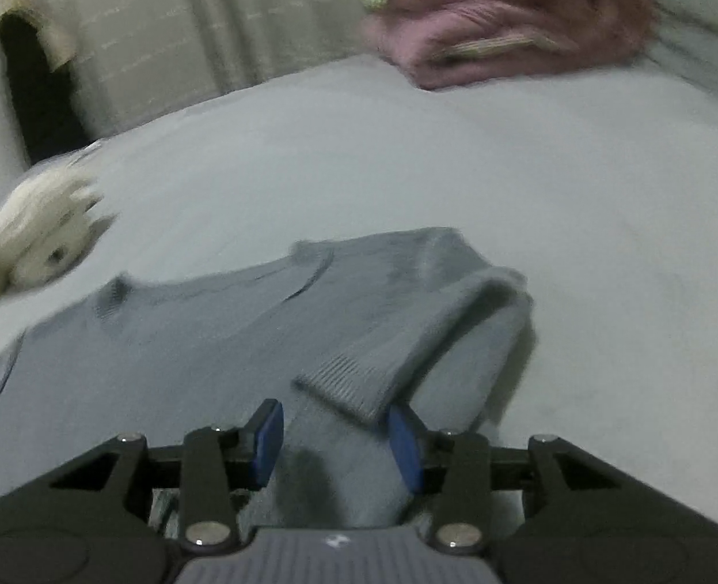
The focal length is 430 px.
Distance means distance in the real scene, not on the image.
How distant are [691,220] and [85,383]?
429 mm

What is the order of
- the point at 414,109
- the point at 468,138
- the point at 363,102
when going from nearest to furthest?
1. the point at 468,138
2. the point at 414,109
3. the point at 363,102

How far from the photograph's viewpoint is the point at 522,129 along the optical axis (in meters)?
0.406

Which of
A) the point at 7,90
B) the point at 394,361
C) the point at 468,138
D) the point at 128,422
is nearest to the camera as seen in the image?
the point at 394,361

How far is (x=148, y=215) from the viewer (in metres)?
0.453

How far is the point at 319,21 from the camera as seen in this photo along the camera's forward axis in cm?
176.5

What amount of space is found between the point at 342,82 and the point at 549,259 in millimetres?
733

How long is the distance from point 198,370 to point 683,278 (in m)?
0.283

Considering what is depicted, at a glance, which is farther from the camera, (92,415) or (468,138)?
(468,138)

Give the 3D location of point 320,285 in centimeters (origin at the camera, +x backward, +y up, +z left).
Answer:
(-25.9, 0.4, 2.4)

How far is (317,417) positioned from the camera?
16.0cm

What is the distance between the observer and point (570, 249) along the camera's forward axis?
0.769ft

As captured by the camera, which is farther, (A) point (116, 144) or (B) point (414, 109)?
(A) point (116, 144)

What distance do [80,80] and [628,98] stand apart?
2.439 metres

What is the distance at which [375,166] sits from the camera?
15.61 inches

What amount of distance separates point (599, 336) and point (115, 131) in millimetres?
2438

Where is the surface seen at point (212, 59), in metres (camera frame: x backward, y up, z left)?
(-1.801, 1.168, 0.713)

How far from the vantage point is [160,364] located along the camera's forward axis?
233mm

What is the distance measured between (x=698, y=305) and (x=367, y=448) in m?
0.188

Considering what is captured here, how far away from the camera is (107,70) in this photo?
67.95 inches

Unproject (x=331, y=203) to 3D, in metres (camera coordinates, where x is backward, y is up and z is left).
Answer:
(-0.349, 0.074, 0.023)

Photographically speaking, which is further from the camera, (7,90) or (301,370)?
(7,90)

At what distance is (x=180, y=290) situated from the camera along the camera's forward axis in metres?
0.295
